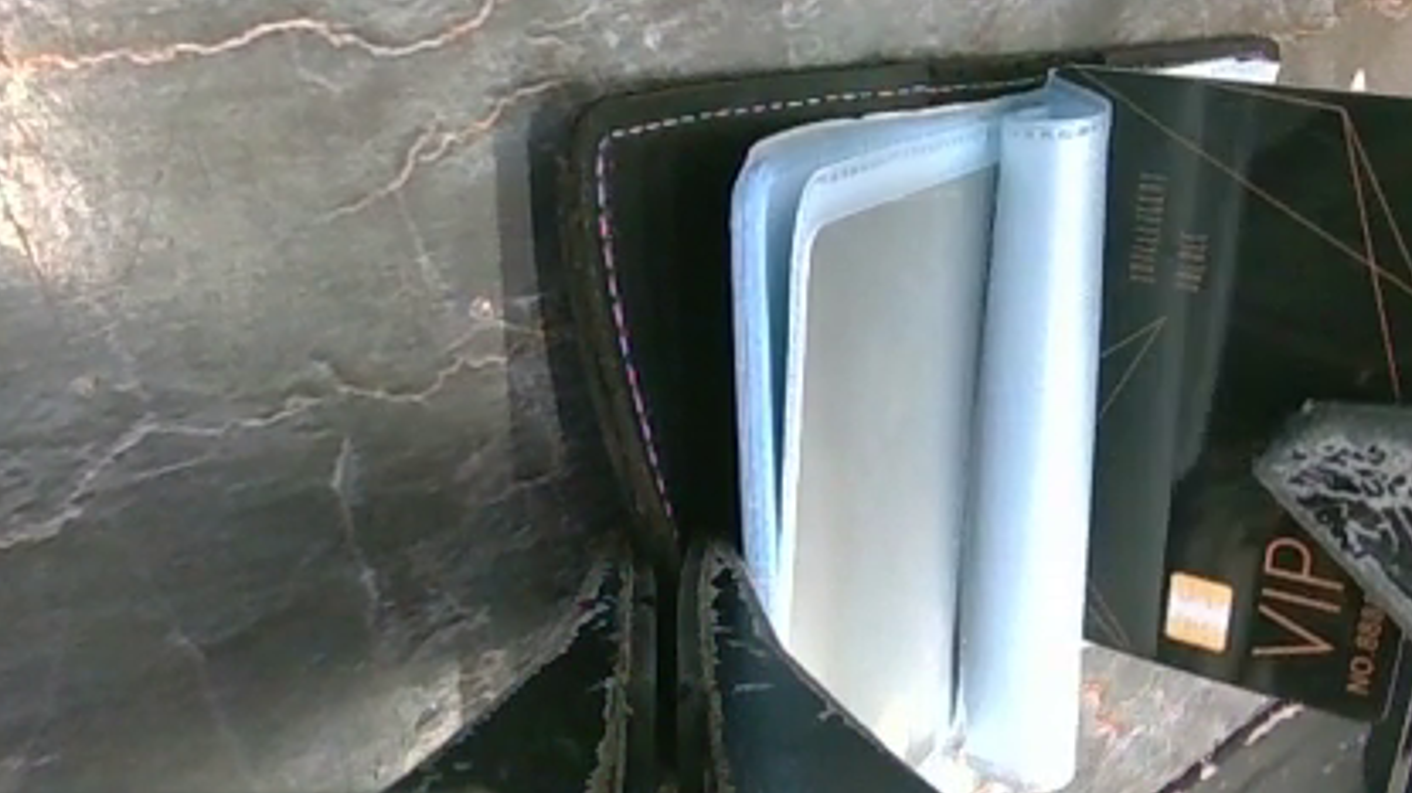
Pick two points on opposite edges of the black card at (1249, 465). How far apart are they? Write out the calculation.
True size ≈ 8.2 cm
Edge pixels: (1229, 683), (1285, 90)
Size in pixels = √((1285 − 1229)² + (683 − 90)²) = 596 px
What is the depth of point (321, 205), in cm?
11.5
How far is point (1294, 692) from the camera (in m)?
0.182
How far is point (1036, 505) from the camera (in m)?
0.180
